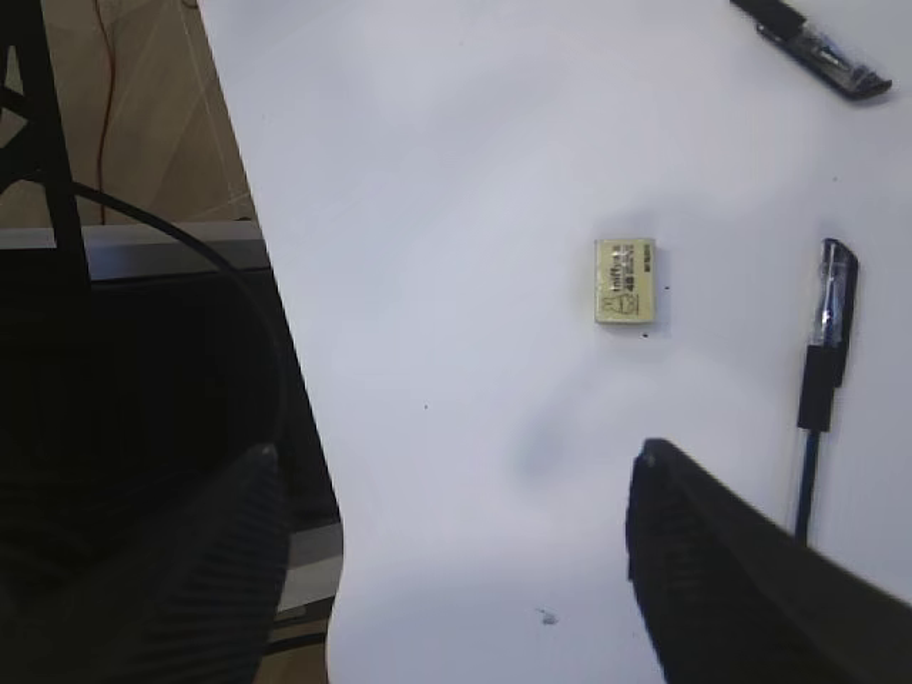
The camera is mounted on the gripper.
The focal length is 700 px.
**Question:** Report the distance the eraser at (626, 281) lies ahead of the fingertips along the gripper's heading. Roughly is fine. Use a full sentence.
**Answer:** In the pointing direction, the distance still to close between the jaws and the eraser at (626, 281) is 0.14 m.

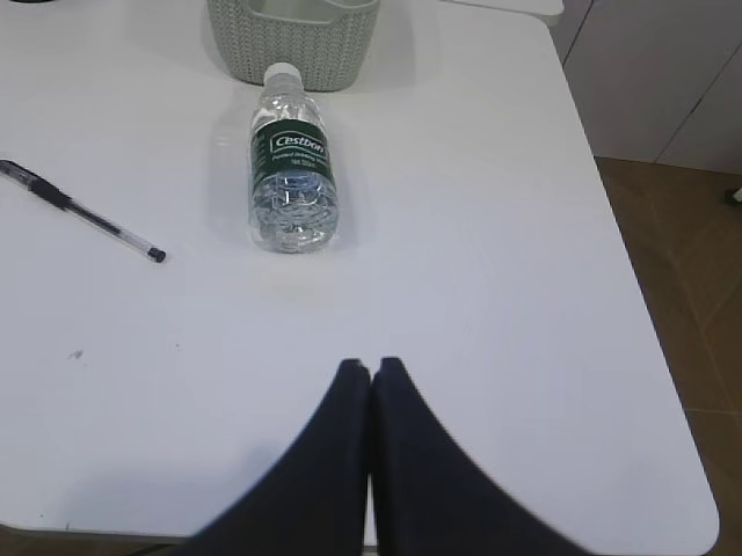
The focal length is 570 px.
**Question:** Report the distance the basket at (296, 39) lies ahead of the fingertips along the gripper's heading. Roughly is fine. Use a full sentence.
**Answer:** In the pointing direction, the distance still to close between the jaws and the basket at (296, 39) is 0.42 m.

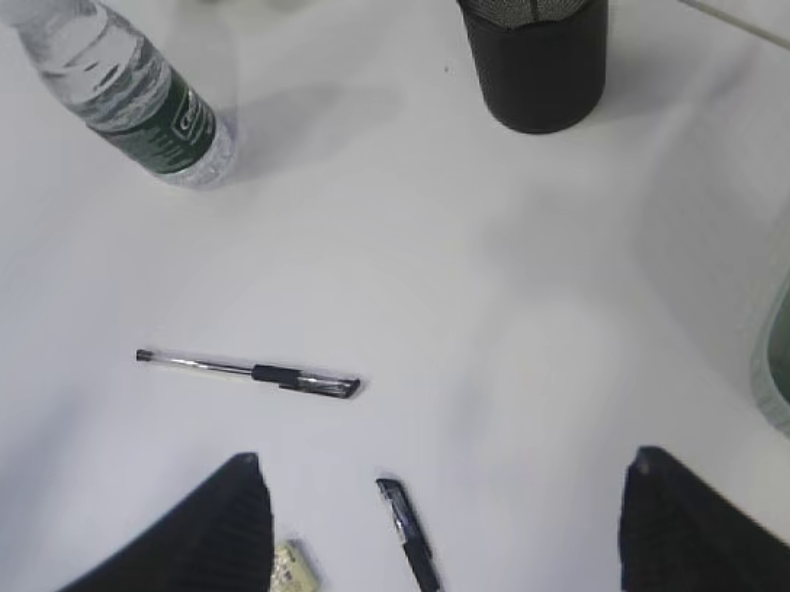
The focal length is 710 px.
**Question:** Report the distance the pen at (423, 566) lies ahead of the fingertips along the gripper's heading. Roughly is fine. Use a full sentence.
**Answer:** In the pointing direction, the distance still to close between the jaws and the pen at (423, 566) is 0.20 m.

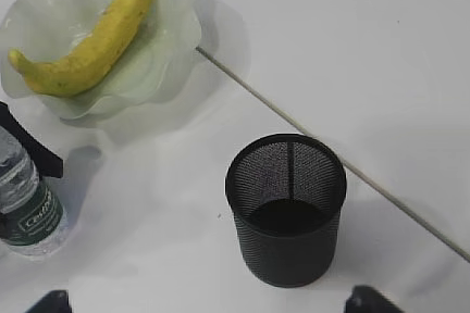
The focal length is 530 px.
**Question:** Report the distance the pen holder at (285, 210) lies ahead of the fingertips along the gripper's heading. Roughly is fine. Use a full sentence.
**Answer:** In the pointing direction, the distance still to close between the jaws and the pen holder at (285, 210) is 0.32 m.

